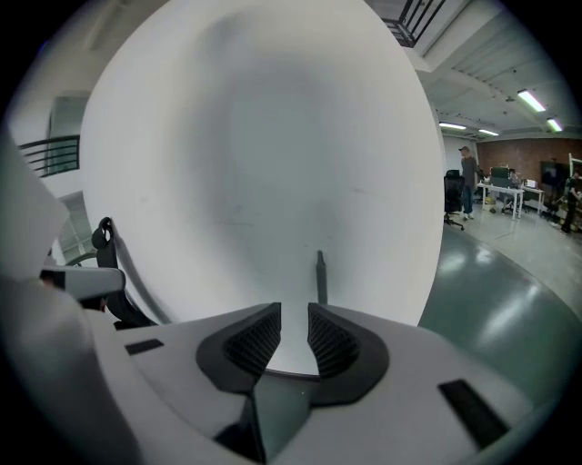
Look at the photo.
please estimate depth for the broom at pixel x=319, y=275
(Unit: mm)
278
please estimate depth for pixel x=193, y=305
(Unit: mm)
451
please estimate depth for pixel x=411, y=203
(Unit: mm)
194
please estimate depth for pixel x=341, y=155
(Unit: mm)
194
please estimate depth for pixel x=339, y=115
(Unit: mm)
169
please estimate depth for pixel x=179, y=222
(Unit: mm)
314
